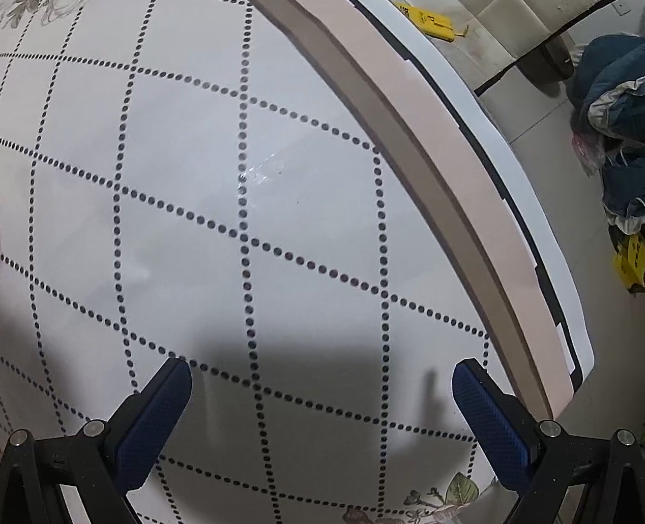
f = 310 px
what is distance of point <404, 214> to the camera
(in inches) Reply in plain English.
That's 5.2 in.
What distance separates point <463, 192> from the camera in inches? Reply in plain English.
I'd estimate 5.4 in.
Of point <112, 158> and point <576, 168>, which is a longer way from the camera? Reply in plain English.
The farther one is point <576, 168>.
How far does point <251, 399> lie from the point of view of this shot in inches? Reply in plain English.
4.8 in, roughly.
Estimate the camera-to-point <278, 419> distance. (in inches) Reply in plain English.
4.9 in from the camera.
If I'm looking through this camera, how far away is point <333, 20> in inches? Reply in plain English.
Its depth is about 4.9 in.
